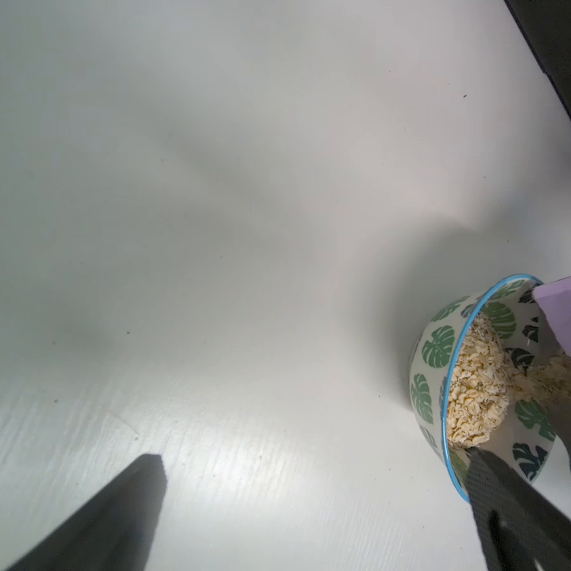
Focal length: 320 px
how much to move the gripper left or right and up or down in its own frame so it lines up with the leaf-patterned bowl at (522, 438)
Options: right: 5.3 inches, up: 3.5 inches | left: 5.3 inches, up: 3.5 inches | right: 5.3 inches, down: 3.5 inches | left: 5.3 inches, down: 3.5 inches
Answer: right: 5.3 inches, down: 3.5 inches
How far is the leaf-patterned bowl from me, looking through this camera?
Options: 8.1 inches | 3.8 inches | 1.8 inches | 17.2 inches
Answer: 8.1 inches
